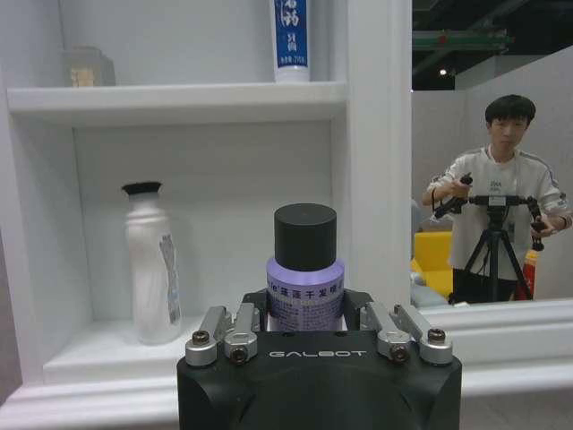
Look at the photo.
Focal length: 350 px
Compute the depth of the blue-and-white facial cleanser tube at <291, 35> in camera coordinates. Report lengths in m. 0.317
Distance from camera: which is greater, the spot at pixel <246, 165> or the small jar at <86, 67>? spot at pixel <246, 165>
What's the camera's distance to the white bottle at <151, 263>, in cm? 31.5
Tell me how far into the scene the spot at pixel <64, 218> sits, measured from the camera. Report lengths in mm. 334
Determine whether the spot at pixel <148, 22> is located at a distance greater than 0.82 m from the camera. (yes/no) no
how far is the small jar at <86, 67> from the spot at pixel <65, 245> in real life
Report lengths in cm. 16.3
